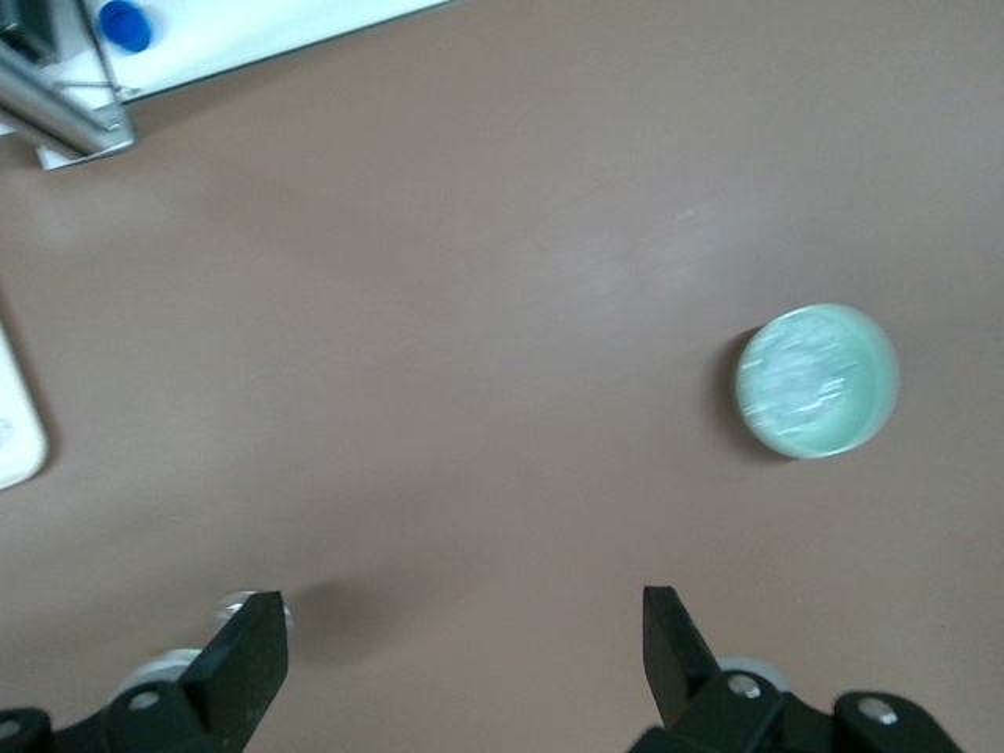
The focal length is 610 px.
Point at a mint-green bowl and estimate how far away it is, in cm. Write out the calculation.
Position in the image: (818, 375)
Endpoints: (817, 305), (817, 457)
Size in the image = 457 - 305 = 152 px
Real size ~ 13.9 cm
Distance = focal length * real size / size in the image = 610 * 13.9 / 152 = 55.8 cm
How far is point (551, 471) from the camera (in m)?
0.579
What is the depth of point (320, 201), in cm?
56.9
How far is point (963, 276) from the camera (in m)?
0.597
